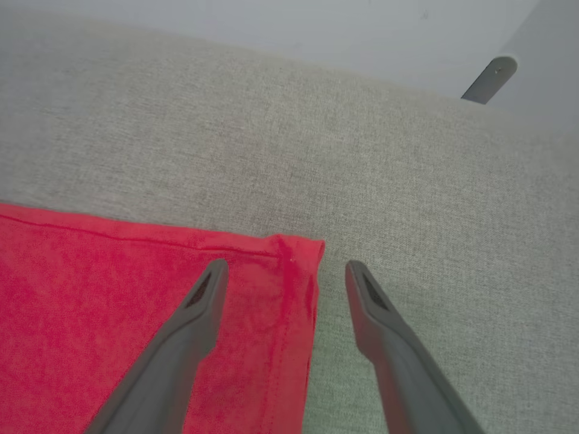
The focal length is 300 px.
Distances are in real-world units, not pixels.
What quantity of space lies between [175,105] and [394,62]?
12.46 inches

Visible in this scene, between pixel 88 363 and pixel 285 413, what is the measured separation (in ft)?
0.295

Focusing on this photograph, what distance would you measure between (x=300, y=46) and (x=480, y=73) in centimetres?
23.9

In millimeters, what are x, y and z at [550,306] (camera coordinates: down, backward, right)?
(53, -175, 154)

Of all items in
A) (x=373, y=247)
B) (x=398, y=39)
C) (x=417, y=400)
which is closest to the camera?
(x=417, y=400)

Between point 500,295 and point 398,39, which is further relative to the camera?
point 398,39

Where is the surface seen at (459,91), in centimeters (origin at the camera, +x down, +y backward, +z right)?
(-17.5, -41.5, 23.6)

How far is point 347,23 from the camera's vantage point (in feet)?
1.151

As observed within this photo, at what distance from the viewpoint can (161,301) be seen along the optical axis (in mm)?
141

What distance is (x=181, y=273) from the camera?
0.147 meters

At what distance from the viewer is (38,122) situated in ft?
0.565

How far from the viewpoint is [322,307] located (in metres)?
0.153

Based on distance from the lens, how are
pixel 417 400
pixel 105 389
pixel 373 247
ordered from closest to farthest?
pixel 417 400, pixel 105 389, pixel 373 247

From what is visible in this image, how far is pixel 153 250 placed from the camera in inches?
5.89

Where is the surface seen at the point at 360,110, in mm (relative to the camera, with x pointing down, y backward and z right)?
(-76, -213, 51)

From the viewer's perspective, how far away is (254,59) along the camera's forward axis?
0.725ft

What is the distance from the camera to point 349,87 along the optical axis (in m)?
0.222

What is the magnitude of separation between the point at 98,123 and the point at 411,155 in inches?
7.89

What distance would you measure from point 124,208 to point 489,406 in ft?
0.702

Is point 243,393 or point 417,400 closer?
point 417,400

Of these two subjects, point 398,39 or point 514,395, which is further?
point 398,39

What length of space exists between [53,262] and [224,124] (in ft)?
0.394

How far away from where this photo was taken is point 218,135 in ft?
0.607
